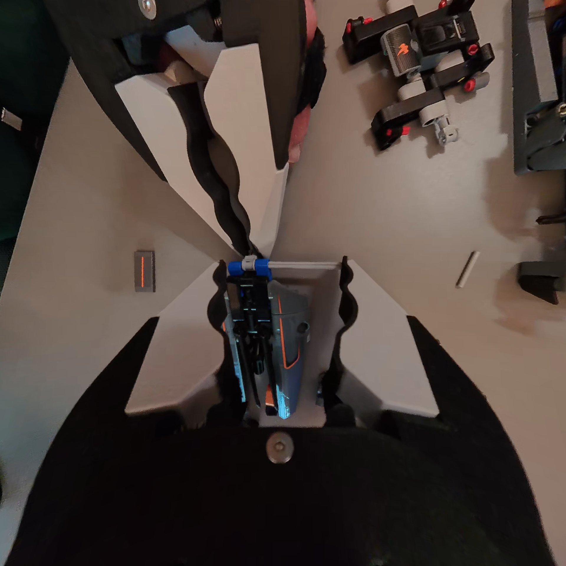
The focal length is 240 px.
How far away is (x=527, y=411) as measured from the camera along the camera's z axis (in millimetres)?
150

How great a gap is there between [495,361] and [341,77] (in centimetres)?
20.9

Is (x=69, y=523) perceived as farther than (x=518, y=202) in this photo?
No

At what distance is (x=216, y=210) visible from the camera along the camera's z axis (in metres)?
0.13

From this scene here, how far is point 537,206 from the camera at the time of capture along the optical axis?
14.2 centimetres

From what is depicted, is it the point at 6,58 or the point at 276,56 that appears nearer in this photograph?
the point at 276,56

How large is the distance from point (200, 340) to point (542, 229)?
0.659ft

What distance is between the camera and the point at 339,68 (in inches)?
6.11

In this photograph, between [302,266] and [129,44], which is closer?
[129,44]

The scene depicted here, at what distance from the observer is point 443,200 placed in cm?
15.0

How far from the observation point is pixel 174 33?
0.09 meters

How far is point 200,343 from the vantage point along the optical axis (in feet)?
0.26

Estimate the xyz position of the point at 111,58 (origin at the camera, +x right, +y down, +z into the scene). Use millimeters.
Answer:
(-65, -85, 90)

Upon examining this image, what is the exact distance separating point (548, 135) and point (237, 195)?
0.16 m

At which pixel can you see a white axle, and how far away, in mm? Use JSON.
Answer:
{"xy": [303, 265], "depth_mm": 138}

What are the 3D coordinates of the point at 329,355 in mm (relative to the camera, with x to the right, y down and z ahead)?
(33, 52, 169)

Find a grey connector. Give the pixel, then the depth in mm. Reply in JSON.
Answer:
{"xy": [248, 264], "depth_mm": 142}

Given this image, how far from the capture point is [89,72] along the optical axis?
0.10 m

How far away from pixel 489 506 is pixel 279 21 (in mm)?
131
